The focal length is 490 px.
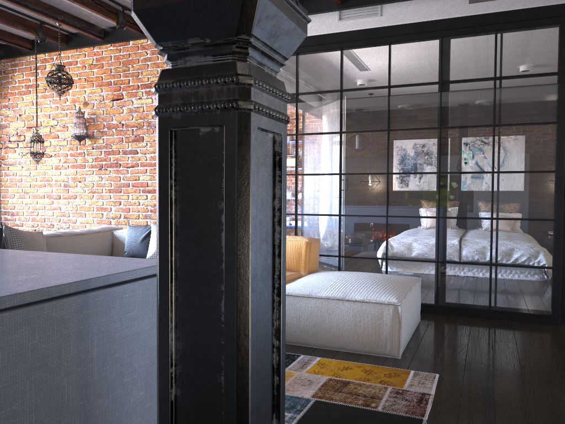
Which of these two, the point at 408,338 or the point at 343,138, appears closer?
the point at 408,338

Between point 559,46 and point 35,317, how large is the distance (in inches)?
163

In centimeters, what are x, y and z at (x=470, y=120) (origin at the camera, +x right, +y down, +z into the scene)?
(154, -77, 400)

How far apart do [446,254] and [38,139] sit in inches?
167

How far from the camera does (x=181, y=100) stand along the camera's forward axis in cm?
67

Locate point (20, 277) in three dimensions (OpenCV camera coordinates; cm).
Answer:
(-44, 11, 83)

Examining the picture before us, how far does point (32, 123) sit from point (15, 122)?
0.29 metres

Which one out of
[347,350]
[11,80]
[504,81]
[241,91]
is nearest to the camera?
[241,91]

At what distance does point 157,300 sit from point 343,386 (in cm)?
202

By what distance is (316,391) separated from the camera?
245cm

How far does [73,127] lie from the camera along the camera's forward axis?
519cm

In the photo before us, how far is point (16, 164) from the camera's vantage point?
574cm

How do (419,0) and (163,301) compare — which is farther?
(419,0)

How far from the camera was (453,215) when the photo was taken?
407 cm

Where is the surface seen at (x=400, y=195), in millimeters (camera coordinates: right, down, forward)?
(1019, -173, 4235)

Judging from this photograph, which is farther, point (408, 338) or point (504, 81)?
point (504, 81)

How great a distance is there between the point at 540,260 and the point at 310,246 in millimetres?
1800

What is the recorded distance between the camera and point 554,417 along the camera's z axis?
7.20 feet

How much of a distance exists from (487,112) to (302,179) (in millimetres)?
1675

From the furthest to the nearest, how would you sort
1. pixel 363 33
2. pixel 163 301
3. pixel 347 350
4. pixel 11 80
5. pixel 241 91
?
1. pixel 11 80
2. pixel 363 33
3. pixel 347 350
4. pixel 163 301
5. pixel 241 91

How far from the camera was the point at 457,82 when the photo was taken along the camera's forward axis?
4028 mm

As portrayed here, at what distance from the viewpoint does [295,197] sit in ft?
15.1

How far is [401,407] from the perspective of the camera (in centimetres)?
227
